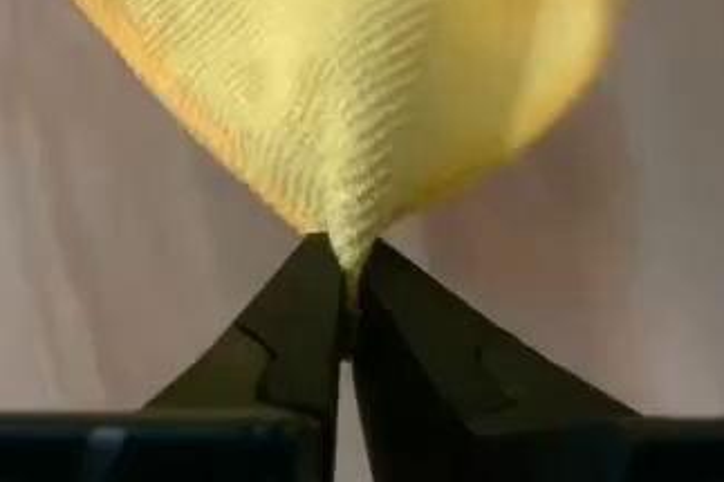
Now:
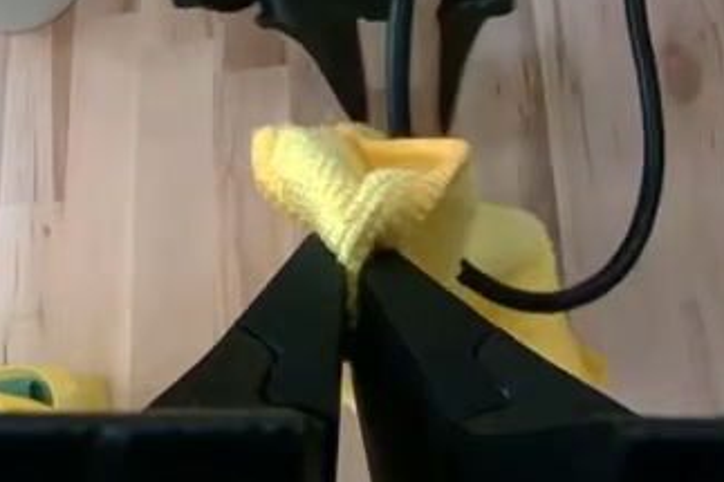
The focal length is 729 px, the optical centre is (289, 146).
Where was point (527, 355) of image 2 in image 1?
on the gripper
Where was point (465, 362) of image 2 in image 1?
on the gripper
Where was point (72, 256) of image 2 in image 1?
out of view
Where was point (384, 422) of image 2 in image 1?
on the gripper
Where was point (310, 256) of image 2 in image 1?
on the gripper
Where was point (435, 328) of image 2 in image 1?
on the gripper
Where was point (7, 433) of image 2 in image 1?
on the gripper
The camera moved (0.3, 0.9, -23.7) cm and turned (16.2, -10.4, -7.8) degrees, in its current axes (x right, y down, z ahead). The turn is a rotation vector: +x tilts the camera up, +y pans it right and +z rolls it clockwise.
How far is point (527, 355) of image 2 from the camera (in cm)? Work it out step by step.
In image 1: it moves with the camera, so can't triangulate
Estimated depth ≈ 6.8 cm
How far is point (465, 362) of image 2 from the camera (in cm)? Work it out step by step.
In image 1: it moves with the camera, so can't triangulate
Estimated depth ≈ 6.7 cm
